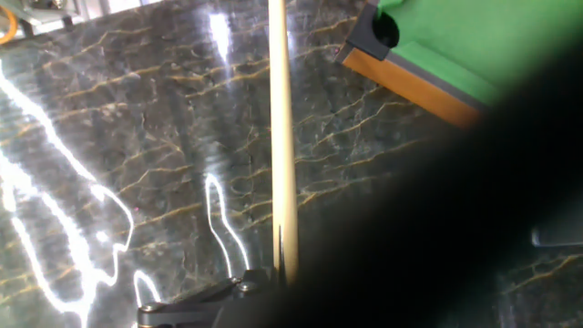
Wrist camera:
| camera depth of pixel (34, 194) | 16.2 in |
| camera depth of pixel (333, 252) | 17.1 in |
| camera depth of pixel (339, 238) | 17.1 in |
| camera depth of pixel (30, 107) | 16.2 in |
